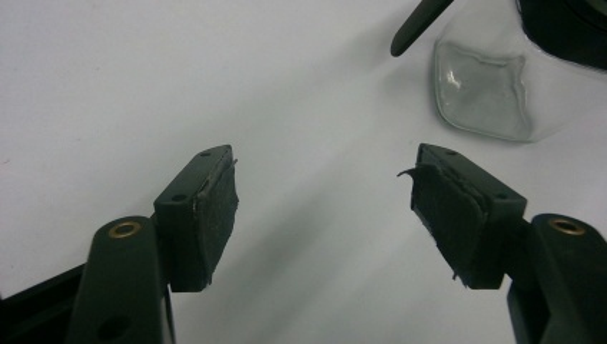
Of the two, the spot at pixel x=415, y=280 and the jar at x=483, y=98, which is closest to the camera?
the spot at pixel x=415, y=280
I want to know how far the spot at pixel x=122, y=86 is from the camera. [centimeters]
Roughly 16.1 cm.
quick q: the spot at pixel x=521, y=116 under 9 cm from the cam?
no
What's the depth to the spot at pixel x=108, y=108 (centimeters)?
The depth is 15.6 cm.
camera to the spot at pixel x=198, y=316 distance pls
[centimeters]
About 13.2 cm.
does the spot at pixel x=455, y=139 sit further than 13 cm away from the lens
yes
